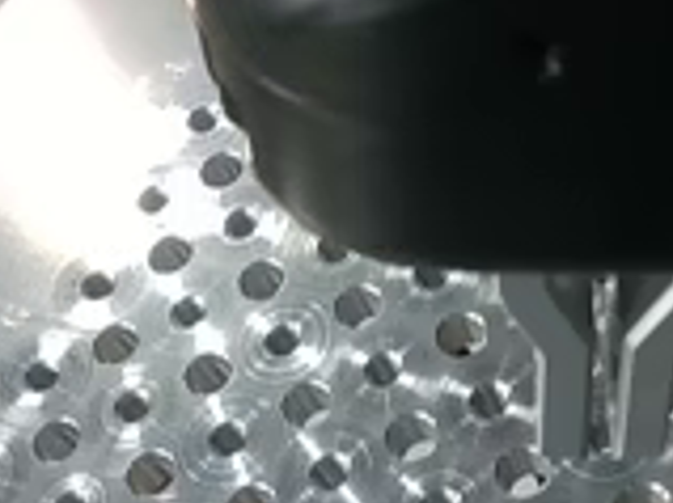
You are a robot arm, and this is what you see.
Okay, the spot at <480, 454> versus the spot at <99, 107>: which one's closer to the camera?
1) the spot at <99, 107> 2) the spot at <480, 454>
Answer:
2
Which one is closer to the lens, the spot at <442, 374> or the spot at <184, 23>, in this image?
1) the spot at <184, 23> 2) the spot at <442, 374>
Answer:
2
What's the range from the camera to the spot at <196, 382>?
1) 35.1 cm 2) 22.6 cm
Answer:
2
